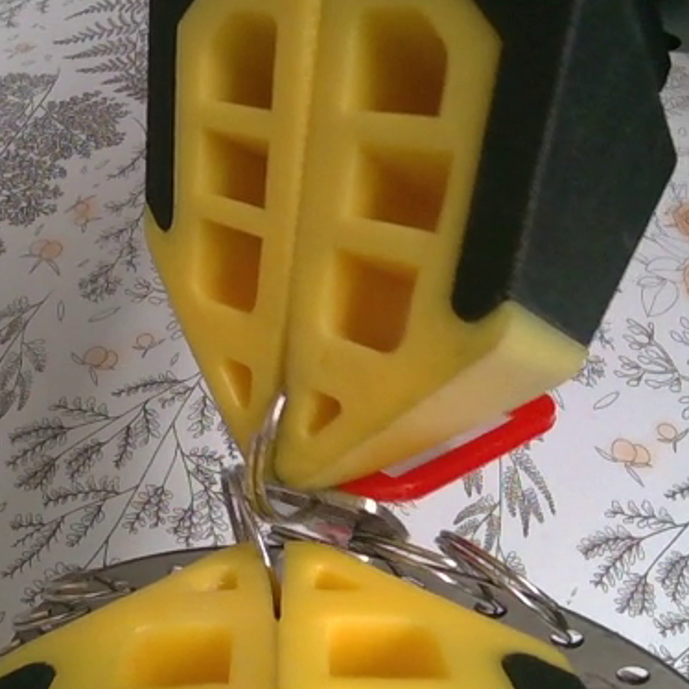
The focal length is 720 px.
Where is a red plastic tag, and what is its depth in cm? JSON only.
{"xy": [419, 476], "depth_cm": 9.7}
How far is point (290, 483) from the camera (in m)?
0.088
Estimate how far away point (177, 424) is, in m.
0.267
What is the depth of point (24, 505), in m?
0.246
